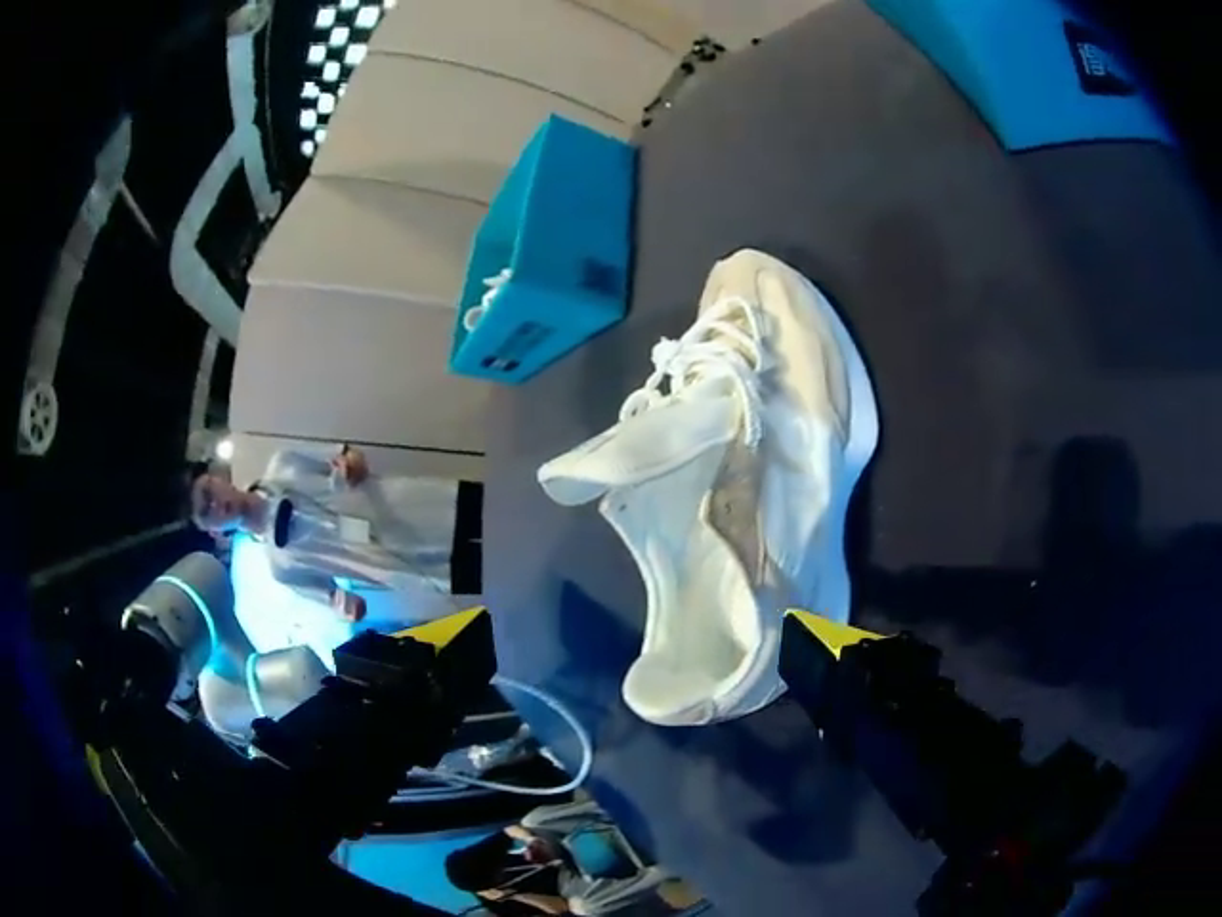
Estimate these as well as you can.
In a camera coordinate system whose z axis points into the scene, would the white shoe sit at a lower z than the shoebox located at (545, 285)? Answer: yes
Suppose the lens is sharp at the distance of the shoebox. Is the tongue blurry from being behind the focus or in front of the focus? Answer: in front of the focus
